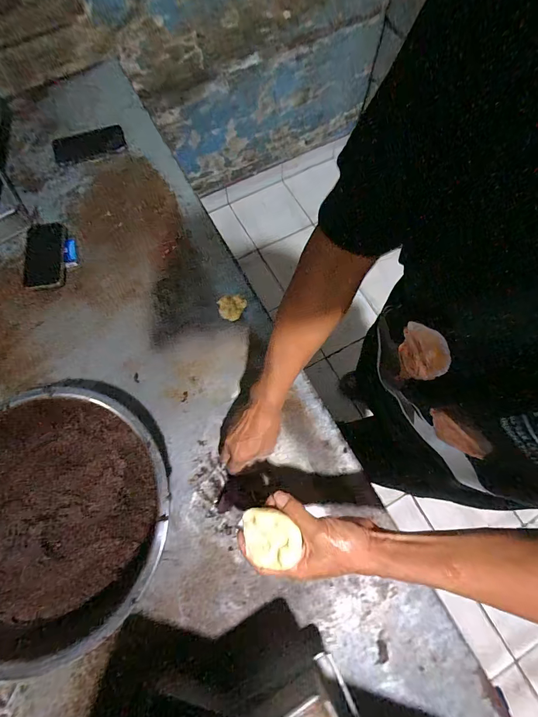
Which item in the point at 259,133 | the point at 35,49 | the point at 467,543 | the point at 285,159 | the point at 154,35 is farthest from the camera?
the point at 285,159

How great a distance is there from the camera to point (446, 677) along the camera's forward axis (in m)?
0.504

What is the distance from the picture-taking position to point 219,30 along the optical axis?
88.6cm

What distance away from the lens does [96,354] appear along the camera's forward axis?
0.655 m

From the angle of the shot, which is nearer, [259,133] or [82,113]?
[82,113]

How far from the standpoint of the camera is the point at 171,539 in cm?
54.7

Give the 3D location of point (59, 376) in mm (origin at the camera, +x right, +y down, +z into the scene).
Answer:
(-389, 34, 629)

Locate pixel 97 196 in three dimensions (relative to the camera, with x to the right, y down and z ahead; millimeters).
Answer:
(-369, -349, 729)

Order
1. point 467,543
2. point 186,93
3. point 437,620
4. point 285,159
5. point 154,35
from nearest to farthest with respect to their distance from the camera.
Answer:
1. point 467,543
2. point 437,620
3. point 154,35
4. point 186,93
5. point 285,159

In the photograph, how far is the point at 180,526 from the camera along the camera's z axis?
554 mm

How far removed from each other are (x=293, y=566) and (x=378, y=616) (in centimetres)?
28.8

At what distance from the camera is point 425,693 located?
49.8cm

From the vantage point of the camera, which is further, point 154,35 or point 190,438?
point 154,35

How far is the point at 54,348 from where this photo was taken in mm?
649

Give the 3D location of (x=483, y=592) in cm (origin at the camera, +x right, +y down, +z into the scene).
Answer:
(20.4, 22.2, 32.2)

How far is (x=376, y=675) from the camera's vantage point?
19.73 inches

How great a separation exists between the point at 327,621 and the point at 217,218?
5.188 ft

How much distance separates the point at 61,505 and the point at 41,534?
0.044m

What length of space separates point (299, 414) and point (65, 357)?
1.496 feet

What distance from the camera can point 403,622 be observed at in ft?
1.732

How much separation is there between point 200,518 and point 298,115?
55.38 inches

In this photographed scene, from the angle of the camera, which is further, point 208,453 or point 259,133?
point 259,133

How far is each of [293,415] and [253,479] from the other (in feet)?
0.431
